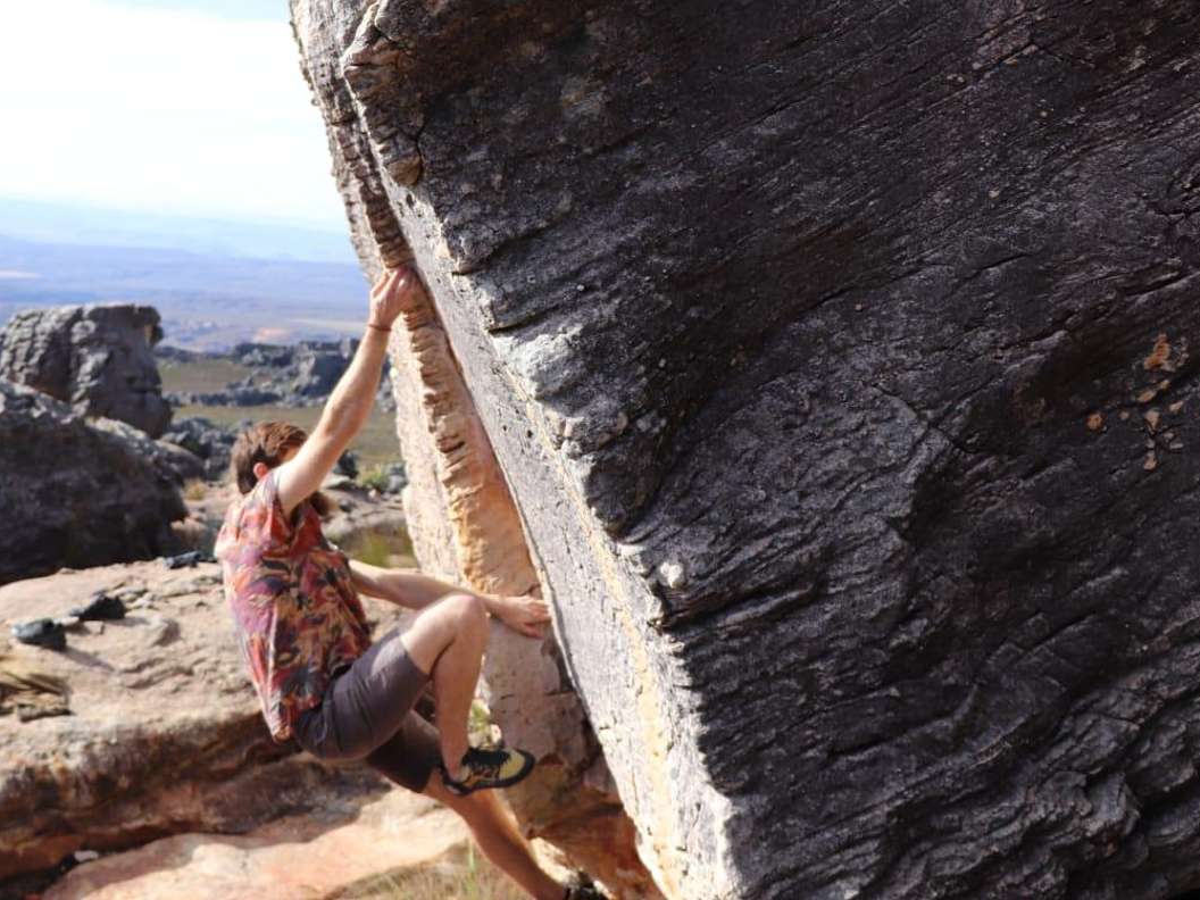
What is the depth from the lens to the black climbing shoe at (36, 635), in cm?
997.7
